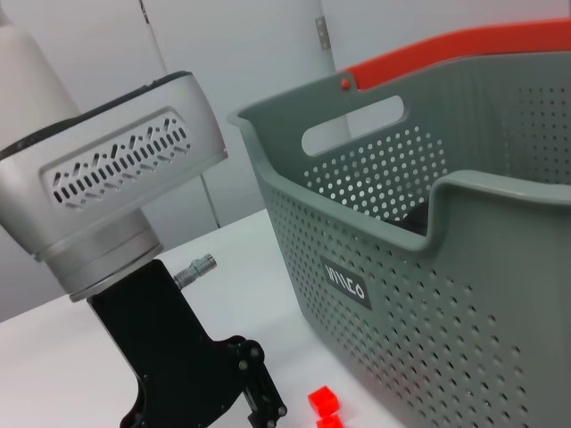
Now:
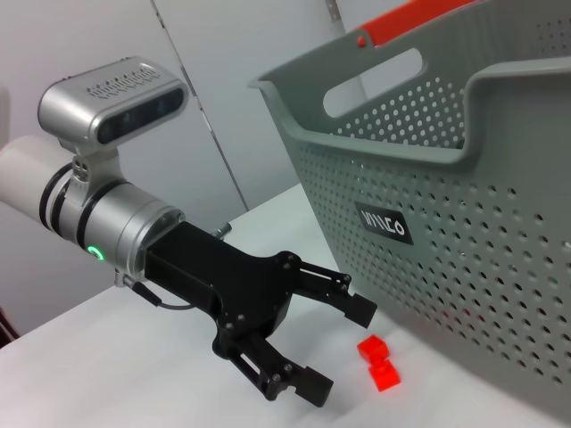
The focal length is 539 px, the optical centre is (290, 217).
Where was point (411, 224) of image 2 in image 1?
[371, 291]
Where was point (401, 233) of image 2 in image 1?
[361, 296]
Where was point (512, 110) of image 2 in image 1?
[474, 216]
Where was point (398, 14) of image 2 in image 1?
[384, 61]
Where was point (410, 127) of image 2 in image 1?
[385, 172]
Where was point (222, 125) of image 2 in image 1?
hidden
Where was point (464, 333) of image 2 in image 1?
[412, 403]
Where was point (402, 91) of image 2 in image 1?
[381, 136]
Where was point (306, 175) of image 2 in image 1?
[276, 215]
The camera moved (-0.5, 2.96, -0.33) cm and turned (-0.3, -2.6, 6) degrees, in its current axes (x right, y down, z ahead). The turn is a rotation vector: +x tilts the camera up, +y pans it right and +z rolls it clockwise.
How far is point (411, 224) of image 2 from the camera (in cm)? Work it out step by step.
Match in image 1: (371, 291)
Lens distortion: small
Corrected for the turn = (371, 291) rotated by (0.3, 2.6, -6) degrees = (403, 279)
Shift in y = 279 - 224 = 55 px
Pixels from centre = 279 - 217 = 62 px
Depth = (focal length · move down - pixels from centre · move ahead) / shift = (539 · 2.96 - 62 · (-0.33)) / 55 = (1595.44 - (-20.46)) / 55 = 1615.9 / 55 = 29.4 cm
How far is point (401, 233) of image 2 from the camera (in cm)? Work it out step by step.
Match in image 1: (361, 296)
Lens distortion: small
Corrected for the turn = (361, 296) rotated by (0.3, 2.6, -6) degrees = (394, 285)
Shift in y = 285 - 233 = 52 px
Pixels from centre = 285 - 217 = 68 px
Depth = (focal length · move down - pixels from centre · move ahead) / shift = (539 · 2.96 - 68 · (-0.33)) / 52 = (1595.44 - (-22.44)) / 52 = 1617.88 / 52 = 31.1 cm
